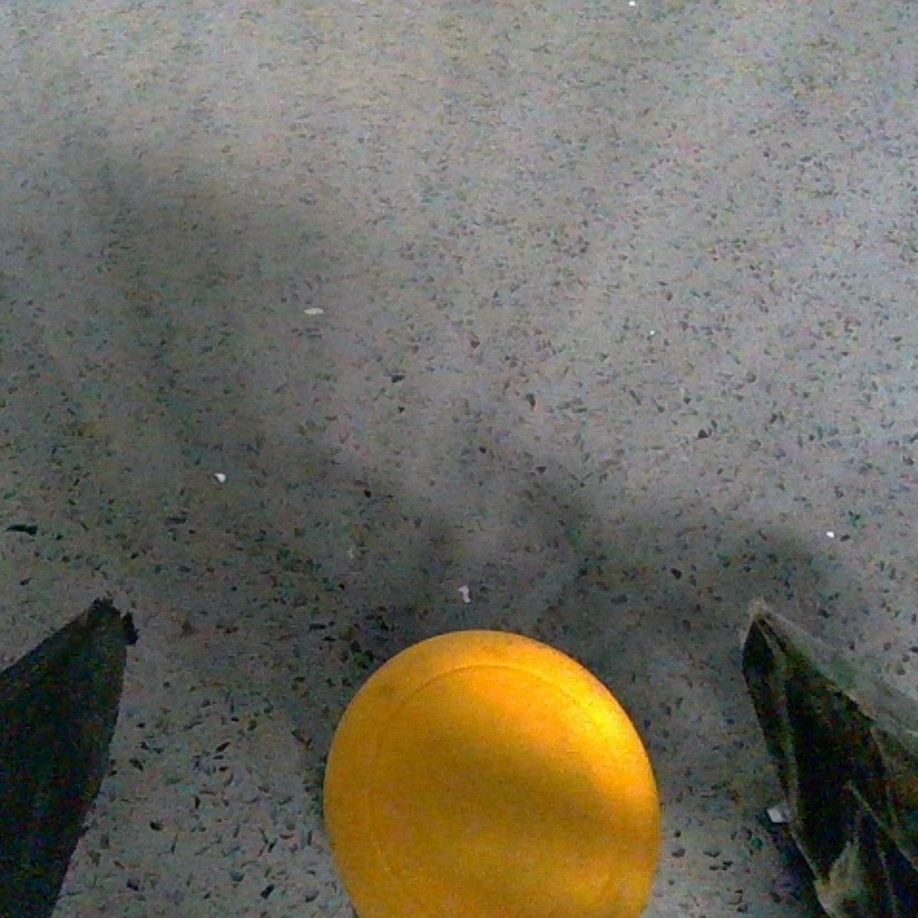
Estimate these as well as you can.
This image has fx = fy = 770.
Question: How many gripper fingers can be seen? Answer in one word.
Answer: Two

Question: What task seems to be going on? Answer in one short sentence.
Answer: The gripper seems to be positioned to pick up or put down a round yellow-orange object.

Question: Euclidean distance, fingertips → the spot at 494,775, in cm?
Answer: 2.4 cm

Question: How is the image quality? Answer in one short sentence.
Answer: The image is grainy, with uneven light and soft shadows across the surface.

